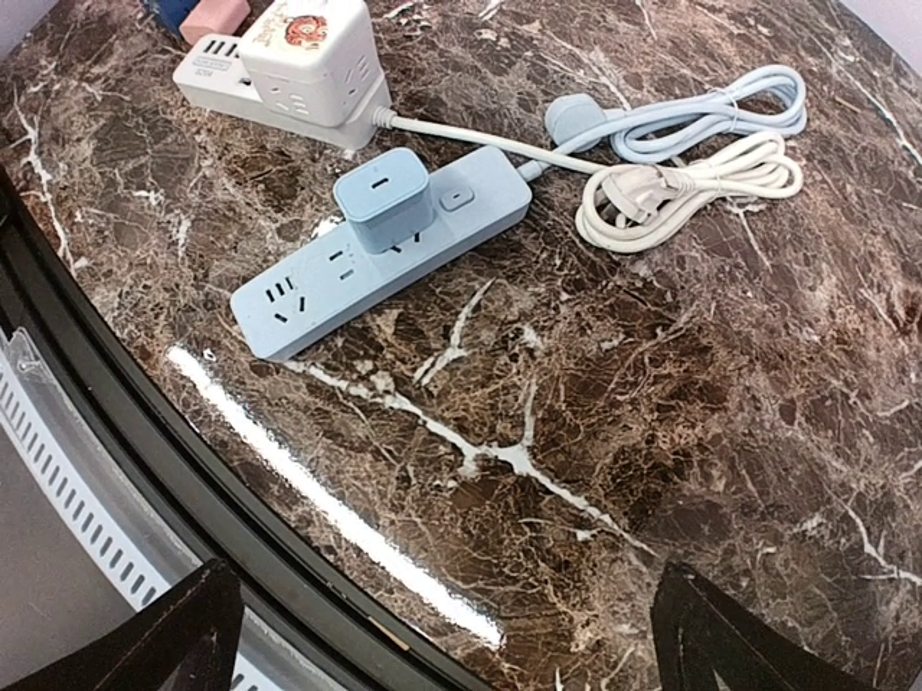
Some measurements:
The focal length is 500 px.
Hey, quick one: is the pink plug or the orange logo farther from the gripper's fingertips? The pink plug.
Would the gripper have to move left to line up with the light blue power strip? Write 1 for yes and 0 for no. 1
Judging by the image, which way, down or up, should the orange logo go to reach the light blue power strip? Down.
